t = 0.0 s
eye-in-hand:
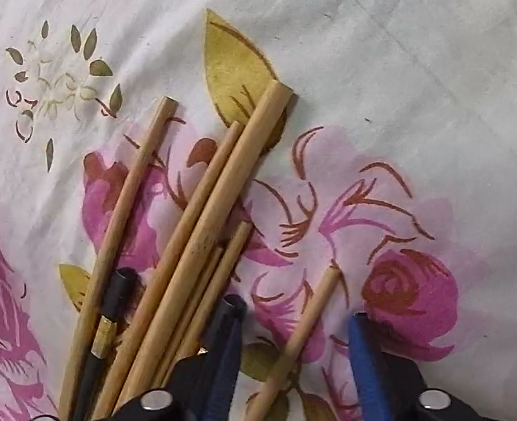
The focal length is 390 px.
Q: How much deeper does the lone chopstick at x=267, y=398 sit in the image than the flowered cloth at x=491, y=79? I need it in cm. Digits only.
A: 2.9
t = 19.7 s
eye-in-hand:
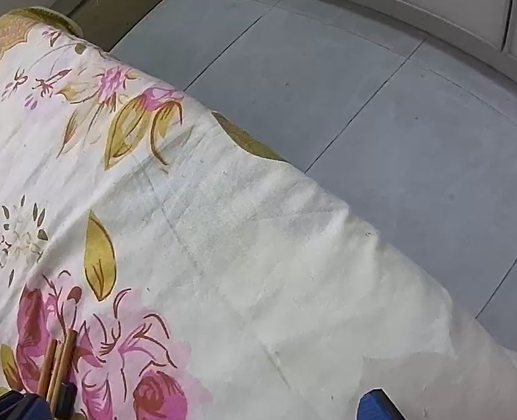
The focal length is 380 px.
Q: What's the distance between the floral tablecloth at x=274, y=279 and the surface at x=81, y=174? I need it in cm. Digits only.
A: 14.9
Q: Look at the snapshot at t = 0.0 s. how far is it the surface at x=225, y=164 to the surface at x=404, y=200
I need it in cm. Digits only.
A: 5.8
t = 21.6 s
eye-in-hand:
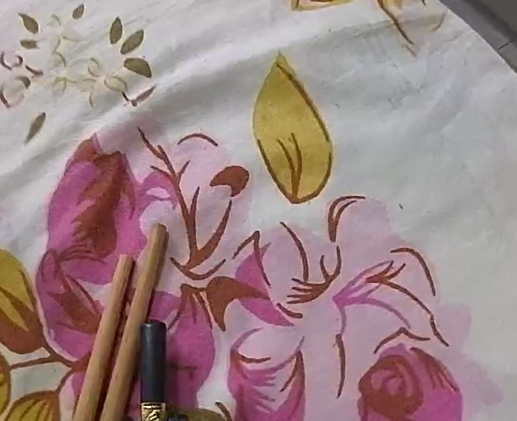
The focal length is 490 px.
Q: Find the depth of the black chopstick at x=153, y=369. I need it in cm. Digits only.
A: 11.8
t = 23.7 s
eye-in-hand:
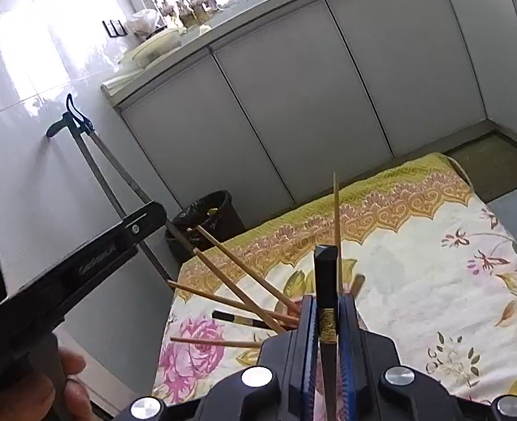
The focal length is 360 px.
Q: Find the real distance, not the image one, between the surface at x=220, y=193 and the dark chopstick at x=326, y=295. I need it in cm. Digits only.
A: 111.5
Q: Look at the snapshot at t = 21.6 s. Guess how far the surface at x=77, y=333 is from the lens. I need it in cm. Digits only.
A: 12.9
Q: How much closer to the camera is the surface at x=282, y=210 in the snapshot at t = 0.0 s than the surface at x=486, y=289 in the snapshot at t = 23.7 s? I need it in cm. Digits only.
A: 23.1
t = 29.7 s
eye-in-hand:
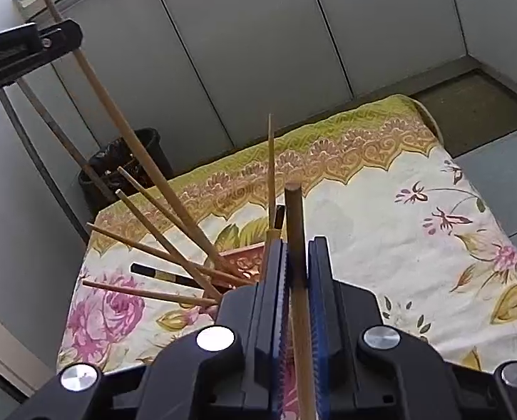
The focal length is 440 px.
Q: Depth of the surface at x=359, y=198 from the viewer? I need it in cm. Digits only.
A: 56.8
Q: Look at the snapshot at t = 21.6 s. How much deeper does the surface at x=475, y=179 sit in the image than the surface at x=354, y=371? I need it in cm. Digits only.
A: 2.3
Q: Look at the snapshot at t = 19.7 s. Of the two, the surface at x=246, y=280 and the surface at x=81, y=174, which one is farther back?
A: surface at x=81, y=174
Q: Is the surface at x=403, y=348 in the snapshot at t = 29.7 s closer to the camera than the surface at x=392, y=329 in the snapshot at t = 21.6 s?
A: Yes
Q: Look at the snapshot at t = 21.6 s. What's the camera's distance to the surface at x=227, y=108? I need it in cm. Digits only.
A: 15.8
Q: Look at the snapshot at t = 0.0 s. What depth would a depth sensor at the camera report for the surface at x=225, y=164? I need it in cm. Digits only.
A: 12.5
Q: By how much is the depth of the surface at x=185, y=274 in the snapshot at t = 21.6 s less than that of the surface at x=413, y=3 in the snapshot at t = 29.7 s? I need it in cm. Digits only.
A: 98.5
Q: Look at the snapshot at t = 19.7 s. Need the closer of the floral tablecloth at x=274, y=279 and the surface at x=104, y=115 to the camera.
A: floral tablecloth at x=274, y=279
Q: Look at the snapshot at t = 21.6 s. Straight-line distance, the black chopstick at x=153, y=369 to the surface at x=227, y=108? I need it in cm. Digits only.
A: 8.6
